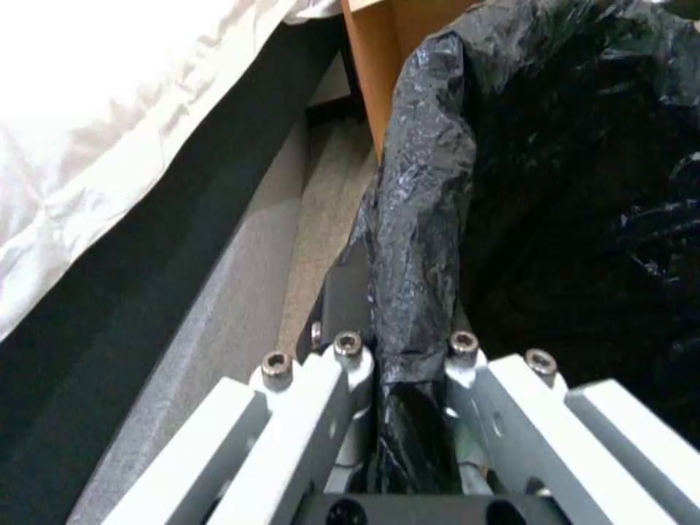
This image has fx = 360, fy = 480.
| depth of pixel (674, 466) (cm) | 6 |
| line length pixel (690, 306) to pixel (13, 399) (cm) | 42 |
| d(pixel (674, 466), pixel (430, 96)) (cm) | 9 |
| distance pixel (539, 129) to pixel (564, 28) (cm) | 3 |
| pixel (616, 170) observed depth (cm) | 17 |
